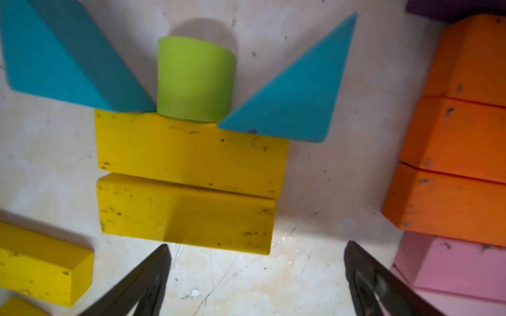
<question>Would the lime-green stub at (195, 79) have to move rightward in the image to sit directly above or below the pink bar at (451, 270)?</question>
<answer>Yes</answer>
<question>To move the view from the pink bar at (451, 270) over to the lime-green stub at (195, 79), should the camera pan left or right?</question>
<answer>Left</answer>
